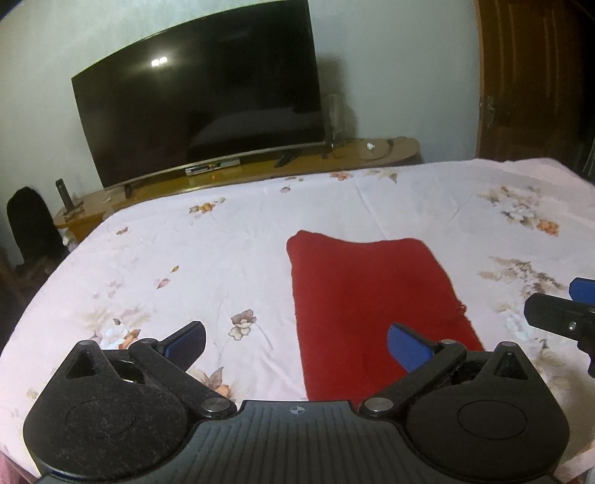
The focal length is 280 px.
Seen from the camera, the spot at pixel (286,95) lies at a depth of 104 cm.
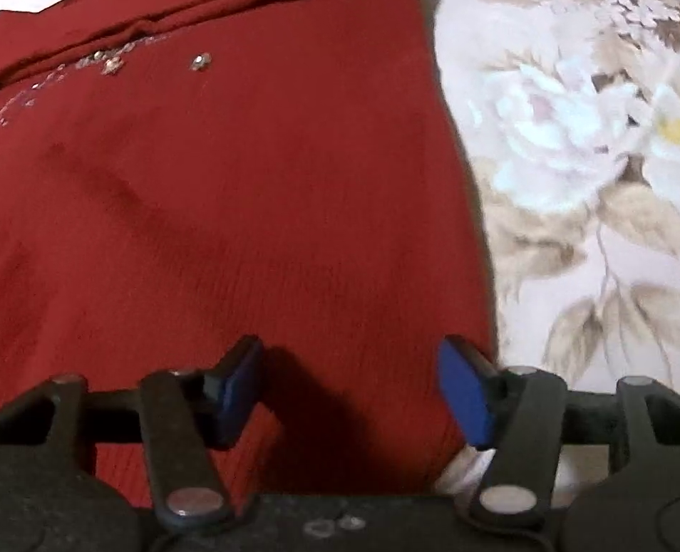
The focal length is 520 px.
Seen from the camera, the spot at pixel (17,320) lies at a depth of 21 cm.
